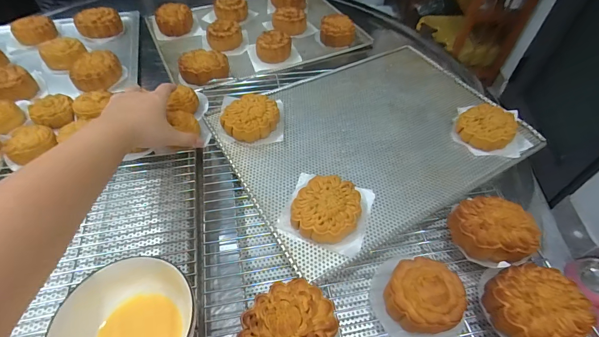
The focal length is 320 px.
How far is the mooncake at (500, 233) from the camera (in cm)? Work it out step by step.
Endpoints: (449, 230), (540, 230)
Actual size ≈ 10.7 cm
Apparent size = 540 - 449 = 91 px
Distance from the camera = focal length · actual size / apparent size = 320 · 10.7 / 91 = 37.6 cm
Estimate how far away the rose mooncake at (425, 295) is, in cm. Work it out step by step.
Endpoints: (383, 295), (466, 295)
Actual size ≈ 8.3 cm
Apparent size = 466 - 383 = 83 px
Distance from the camera = focal length · actual size / apparent size = 320 · 8.3 / 83 = 32.0 cm
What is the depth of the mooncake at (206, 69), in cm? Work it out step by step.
Endpoints: (178, 67), (229, 67)
Actual size ≈ 9.7 cm
Apparent size = 229 - 178 = 51 px
Distance from the camera = focal length · actual size / apparent size = 320 · 9.7 / 51 = 60.9 cm
